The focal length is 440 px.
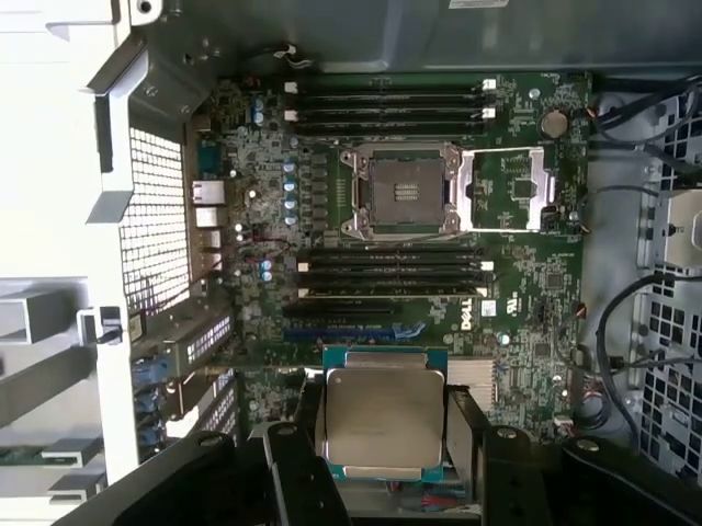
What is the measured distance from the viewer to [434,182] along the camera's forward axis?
1.121ft

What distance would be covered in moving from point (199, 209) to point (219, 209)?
1.5 cm

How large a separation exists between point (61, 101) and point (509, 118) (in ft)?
1.21

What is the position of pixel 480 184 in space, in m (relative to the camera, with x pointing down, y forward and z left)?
(-0.066, 0.344, -0.102)

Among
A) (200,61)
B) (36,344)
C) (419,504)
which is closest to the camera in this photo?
(200,61)

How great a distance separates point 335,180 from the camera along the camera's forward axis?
0.34 meters

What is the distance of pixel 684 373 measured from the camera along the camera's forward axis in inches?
12.72

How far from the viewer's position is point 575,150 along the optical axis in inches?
13.38

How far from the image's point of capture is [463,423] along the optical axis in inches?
5.17

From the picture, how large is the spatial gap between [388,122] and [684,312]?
267mm

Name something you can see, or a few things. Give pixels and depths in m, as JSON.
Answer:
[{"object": "cpu", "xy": [384, 418], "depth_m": 0.160}]

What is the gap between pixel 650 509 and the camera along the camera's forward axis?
0.09 m

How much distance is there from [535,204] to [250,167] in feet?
0.72

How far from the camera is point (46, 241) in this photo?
37.9 cm

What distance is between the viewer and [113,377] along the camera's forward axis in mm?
213

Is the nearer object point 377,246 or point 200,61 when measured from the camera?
point 200,61

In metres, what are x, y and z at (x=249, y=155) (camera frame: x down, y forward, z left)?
(-0.090, 0.344, 0.081)

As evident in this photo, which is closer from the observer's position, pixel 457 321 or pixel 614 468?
pixel 614 468
